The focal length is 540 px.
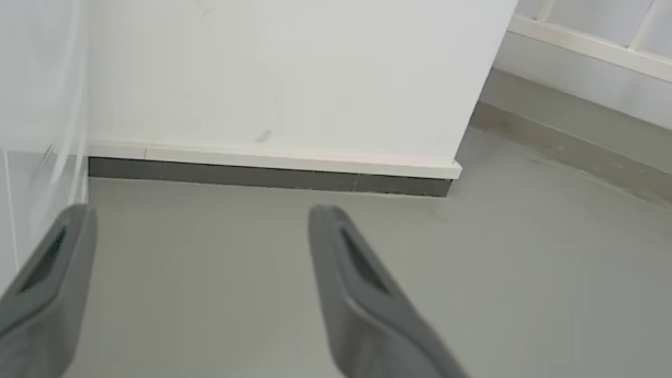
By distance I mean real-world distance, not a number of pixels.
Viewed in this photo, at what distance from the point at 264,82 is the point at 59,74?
18.04 inches

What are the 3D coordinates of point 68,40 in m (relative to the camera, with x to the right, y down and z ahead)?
(-0.290, -0.167, 0.552)

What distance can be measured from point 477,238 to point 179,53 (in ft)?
2.051

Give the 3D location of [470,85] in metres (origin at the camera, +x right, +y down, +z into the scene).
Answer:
(0.226, -0.182, 1.037)

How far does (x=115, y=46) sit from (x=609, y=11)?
1.219m

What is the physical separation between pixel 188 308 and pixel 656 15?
4.291ft

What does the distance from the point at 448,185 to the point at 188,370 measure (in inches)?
26.74

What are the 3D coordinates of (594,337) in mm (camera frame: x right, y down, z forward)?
(376, 222, 922)

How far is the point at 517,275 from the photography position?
3.310ft

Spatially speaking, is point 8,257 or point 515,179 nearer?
point 8,257

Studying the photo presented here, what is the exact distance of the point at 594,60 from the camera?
160.6cm

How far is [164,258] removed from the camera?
31.78 inches

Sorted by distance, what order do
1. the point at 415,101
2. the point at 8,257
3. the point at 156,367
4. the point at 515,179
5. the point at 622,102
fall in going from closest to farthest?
the point at 8,257
the point at 156,367
the point at 415,101
the point at 515,179
the point at 622,102

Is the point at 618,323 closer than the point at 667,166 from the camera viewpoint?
Yes

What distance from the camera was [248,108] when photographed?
949 mm

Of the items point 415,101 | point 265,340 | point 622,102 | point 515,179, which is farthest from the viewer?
point 622,102

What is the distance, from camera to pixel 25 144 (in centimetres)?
36.7

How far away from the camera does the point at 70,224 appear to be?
0.323ft

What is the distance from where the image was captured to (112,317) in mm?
689

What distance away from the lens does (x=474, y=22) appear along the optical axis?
0.973m

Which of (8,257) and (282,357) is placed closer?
(8,257)

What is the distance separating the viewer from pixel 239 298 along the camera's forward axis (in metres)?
0.781

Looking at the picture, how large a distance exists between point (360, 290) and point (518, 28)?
5.344ft
